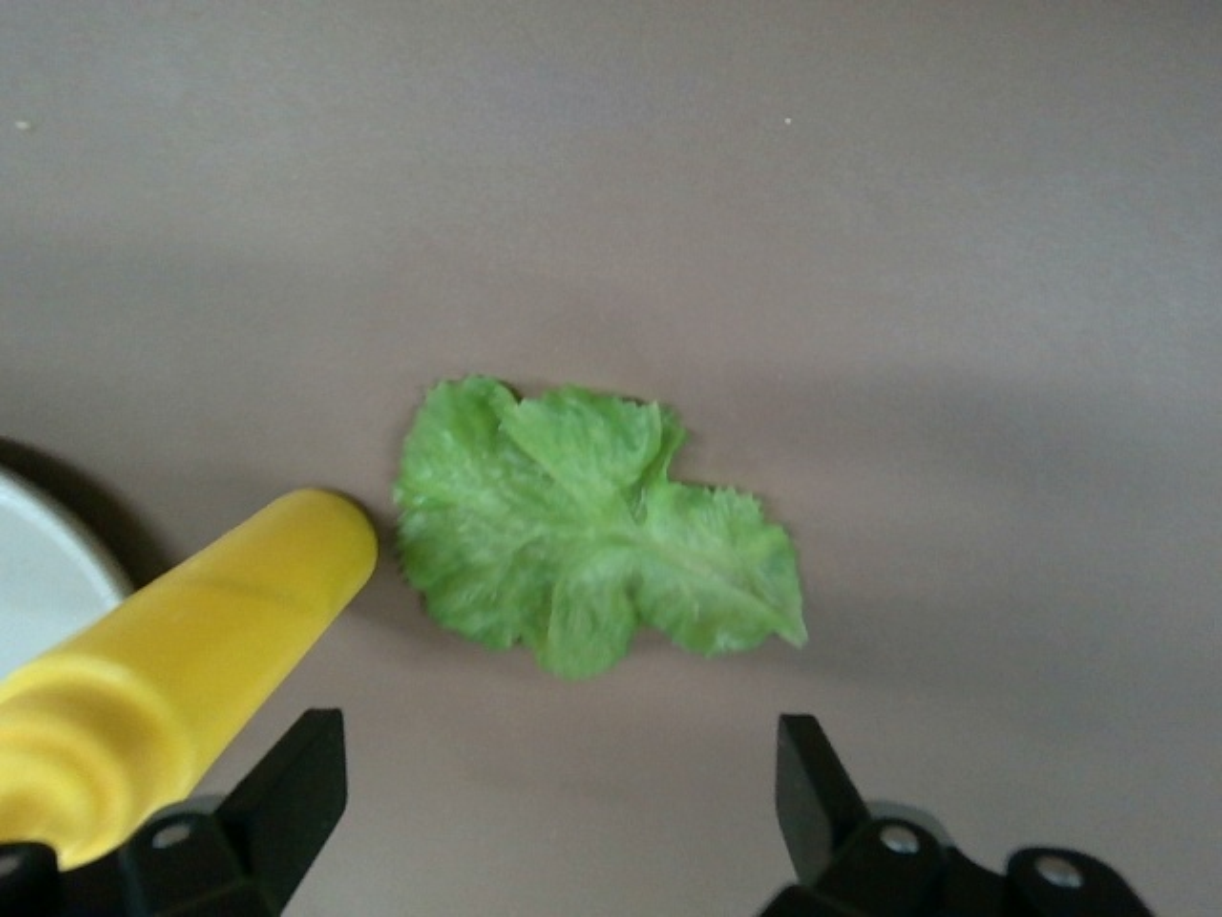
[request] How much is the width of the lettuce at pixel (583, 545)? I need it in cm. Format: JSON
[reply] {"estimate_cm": 13.7}
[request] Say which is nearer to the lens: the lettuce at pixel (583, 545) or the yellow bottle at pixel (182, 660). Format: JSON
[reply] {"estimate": "yellow bottle"}
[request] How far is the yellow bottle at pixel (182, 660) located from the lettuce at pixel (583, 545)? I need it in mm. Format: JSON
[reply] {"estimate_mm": 138}
